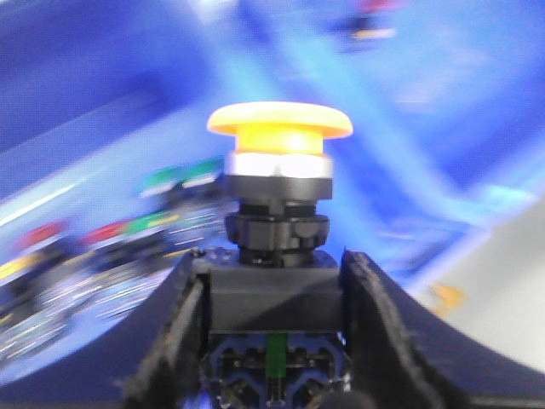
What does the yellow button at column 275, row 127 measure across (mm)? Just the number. 13
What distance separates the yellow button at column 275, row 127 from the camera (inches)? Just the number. 4.1
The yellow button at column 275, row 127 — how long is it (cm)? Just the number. 3.8
